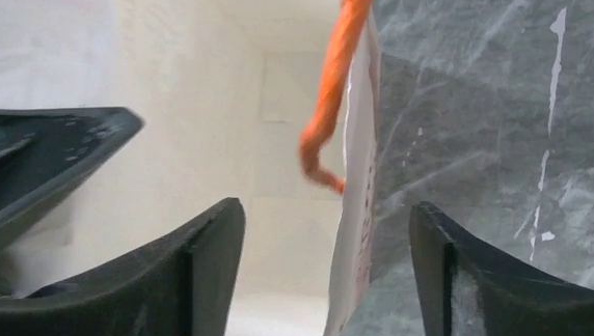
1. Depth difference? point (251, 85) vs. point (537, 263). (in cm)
Roughly 7.4 cm
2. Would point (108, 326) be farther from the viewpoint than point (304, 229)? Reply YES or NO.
NO
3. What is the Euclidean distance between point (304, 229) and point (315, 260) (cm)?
Roughly 2.9 cm
